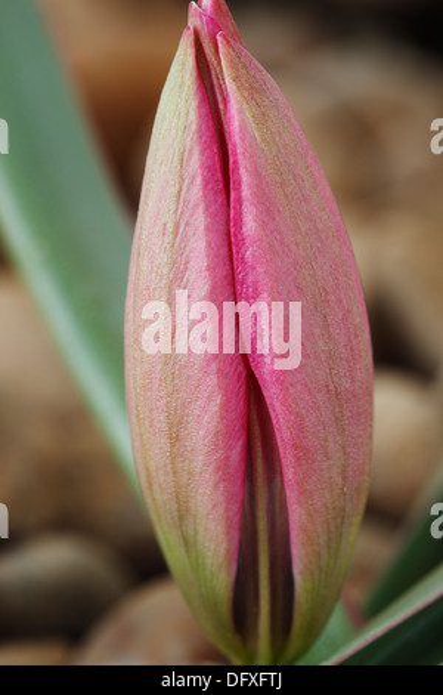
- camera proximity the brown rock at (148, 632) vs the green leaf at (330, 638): The green leaf.
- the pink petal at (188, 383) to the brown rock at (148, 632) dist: 4.5 centimetres.
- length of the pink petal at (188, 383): 3.7 centimetres.
